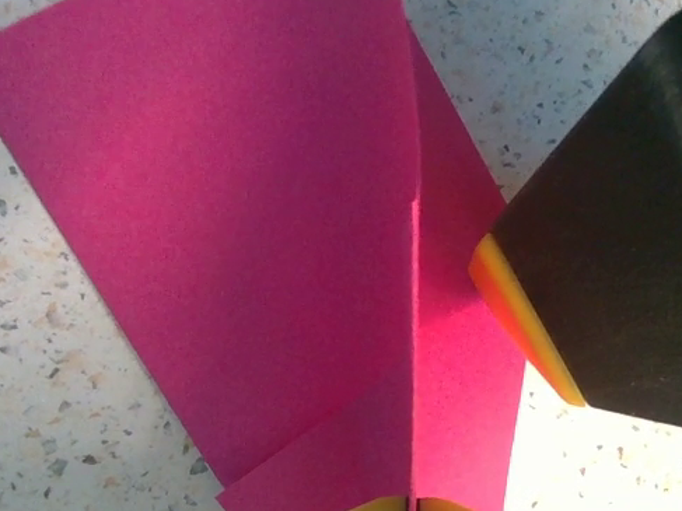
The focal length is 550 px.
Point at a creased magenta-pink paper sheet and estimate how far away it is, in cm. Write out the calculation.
Pixel: (255, 164)
Edge pixels: (132, 345), (469, 140)
Apparent size = sqrt((469 - 132)^2 + (345 - 140)^2) = 394 px
Real size: about 9.4 cm
Depth = focal length * real size / apparent size = 550 * 9.4 / 394 = 13.1 cm
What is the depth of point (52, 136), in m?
0.111
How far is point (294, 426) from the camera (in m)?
0.121
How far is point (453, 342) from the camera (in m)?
0.135
